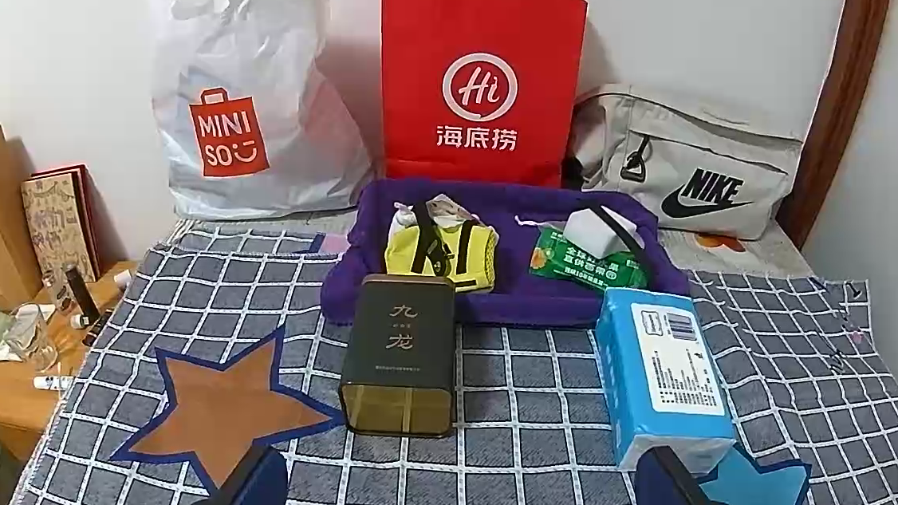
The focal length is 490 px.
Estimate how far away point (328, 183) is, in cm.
55.0
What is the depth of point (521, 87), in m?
0.519
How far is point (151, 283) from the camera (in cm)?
46.4
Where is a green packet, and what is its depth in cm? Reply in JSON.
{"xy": [555, 259], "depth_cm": 51.1}
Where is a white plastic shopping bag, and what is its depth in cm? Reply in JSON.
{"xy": [258, 133], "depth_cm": 45.9}
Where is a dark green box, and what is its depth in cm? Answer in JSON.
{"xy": [399, 360], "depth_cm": 34.3}
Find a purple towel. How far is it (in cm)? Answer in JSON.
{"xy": [524, 299], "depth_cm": 44.3}
